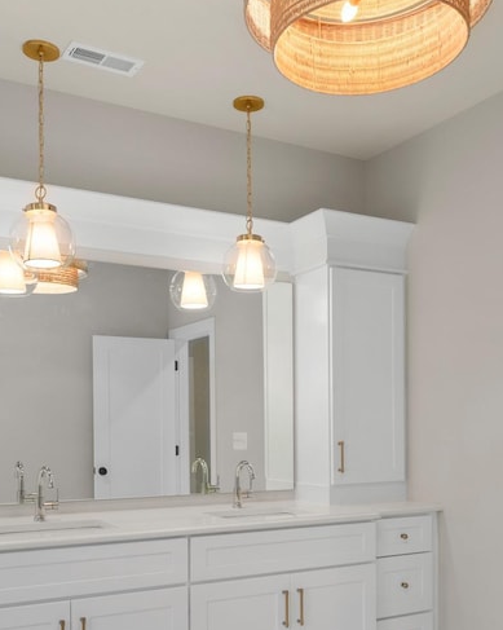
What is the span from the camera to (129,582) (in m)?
2.81

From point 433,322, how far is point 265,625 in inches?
63.1

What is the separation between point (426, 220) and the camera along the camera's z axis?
12.7 feet

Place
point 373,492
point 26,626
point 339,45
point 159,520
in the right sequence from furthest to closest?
point 373,492, point 159,520, point 26,626, point 339,45

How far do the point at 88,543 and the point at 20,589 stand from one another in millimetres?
269

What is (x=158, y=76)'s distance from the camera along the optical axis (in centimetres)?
330

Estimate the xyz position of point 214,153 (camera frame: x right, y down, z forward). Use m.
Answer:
(-0.18, -0.79, 3.85)

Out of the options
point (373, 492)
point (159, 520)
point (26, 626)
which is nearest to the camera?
point (26, 626)

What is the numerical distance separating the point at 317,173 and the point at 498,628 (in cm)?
236

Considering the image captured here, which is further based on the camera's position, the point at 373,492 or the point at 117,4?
the point at 373,492

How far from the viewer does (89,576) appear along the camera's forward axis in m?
2.74

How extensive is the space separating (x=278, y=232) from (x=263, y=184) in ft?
0.91

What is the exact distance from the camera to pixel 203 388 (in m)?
3.64

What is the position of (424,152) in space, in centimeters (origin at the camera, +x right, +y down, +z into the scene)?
(86, -81, 391)

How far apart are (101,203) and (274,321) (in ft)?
3.50

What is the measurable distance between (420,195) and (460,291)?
0.58m

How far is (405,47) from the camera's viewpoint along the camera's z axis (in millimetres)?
1905

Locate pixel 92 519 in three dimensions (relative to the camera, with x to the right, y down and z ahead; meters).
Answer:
(-0.65, 0.84, 3.18)

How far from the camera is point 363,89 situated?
1956 millimetres

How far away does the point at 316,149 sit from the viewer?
4165 mm

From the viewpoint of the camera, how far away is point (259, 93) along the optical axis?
348 centimetres

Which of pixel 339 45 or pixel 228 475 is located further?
pixel 228 475
